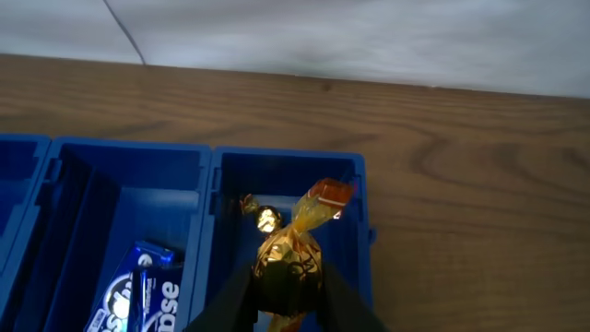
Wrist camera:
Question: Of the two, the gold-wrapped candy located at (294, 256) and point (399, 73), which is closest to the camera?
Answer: the gold-wrapped candy located at (294, 256)

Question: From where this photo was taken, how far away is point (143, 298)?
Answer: 20.1 cm

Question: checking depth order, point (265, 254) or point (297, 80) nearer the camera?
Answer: point (265, 254)

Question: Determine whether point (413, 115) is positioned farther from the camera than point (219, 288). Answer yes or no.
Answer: yes

